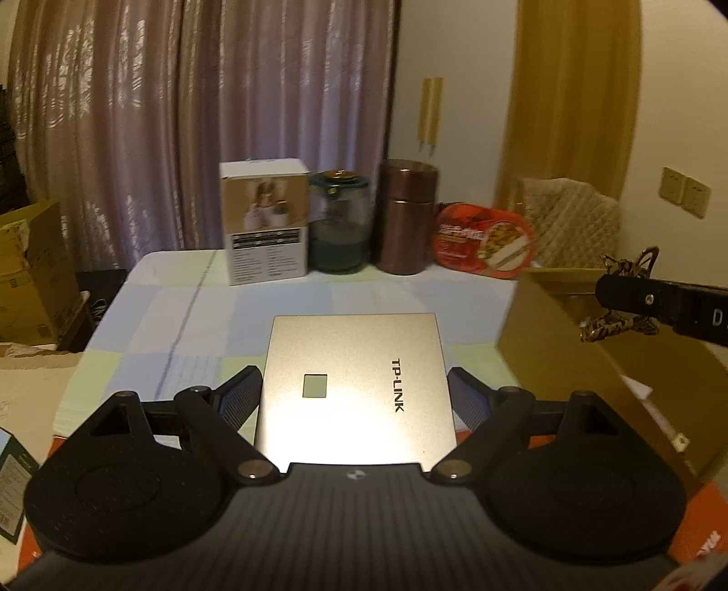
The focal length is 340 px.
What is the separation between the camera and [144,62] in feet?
3.075

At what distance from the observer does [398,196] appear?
549 mm

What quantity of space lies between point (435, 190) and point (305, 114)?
0.918 metres

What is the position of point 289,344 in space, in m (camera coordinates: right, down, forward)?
(-0.032, 0.026, 0.159)

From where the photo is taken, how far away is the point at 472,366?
420mm

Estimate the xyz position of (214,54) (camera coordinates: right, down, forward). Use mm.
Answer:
(-552, -916, 1001)

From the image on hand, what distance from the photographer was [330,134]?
127.5 centimetres

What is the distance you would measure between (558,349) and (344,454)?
296 mm

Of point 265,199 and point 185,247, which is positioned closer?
point 265,199

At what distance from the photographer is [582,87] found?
22.99 inches

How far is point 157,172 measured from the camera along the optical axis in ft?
3.960

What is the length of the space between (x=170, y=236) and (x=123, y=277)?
312 mm

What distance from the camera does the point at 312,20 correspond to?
1.024 m

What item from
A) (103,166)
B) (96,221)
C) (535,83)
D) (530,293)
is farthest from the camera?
(96,221)

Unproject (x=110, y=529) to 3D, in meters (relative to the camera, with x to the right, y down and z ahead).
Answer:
(-0.041, 0.040, 0.035)

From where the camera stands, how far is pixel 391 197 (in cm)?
55.5

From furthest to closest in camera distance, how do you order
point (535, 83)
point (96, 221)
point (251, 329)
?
point (96, 221) → point (535, 83) → point (251, 329)

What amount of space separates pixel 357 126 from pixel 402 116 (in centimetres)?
24.8

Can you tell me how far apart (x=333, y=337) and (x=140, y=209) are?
4.895ft

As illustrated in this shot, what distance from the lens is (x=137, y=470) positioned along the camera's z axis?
51 mm

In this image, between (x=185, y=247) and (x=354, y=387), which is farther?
(x=185, y=247)

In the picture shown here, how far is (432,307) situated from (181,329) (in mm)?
381
